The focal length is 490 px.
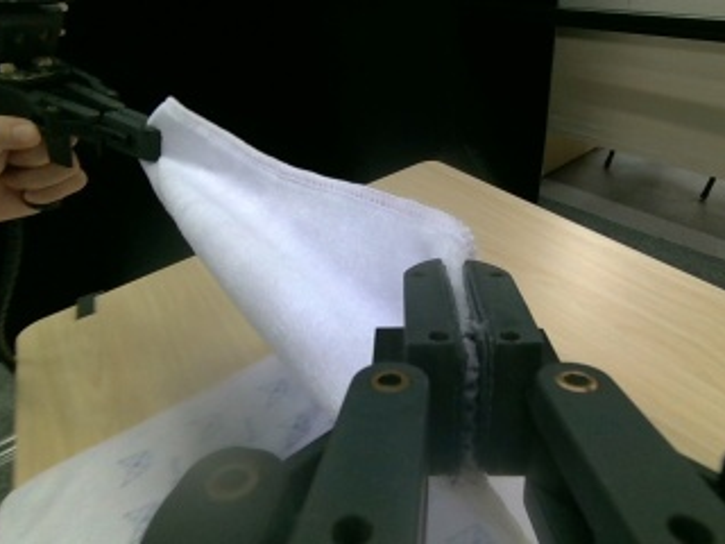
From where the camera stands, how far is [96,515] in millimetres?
382

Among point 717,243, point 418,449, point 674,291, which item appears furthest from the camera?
point 717,243

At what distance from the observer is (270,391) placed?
44.6 cm

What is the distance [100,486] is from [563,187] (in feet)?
6.084

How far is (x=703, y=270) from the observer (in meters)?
1.351

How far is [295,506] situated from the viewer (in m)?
0.056

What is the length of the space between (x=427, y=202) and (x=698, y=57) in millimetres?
1060

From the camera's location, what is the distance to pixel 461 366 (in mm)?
78

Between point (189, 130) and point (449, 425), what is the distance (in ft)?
0.938

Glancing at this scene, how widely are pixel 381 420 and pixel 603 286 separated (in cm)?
47.4

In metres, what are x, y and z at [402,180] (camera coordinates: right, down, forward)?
(0.062, -0.139, 0.743)

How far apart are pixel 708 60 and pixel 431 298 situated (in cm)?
151.0

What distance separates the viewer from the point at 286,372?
1.514 feet

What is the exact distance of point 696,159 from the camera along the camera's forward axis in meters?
1.328

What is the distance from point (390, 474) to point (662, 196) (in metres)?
1.992

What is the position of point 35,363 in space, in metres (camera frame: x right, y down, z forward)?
(-0.340, 0.096, 0.547)

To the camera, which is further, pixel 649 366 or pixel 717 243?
pixel 717 243

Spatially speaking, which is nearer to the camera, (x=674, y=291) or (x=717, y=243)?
(x=674, y=291)

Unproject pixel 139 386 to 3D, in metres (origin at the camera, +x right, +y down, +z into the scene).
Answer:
(-0.210, 0.109, 0.488)

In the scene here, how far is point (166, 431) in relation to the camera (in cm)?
43.2

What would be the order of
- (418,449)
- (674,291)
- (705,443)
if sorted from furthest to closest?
1. (674,291)
2. (705,443)
3. (418,449)

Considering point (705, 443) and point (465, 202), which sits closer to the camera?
point (705, 443)

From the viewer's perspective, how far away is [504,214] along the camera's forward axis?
615 millimetres
